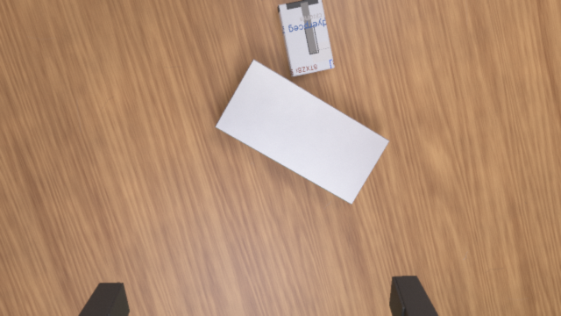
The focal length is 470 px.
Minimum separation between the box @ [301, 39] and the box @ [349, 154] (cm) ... 0.5 cm
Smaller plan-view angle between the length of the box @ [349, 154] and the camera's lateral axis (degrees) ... 30°
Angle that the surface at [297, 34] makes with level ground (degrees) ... 0°
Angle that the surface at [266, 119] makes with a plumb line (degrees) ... 90°
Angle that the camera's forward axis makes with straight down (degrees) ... 9°
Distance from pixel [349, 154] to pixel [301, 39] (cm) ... 10.2 cm
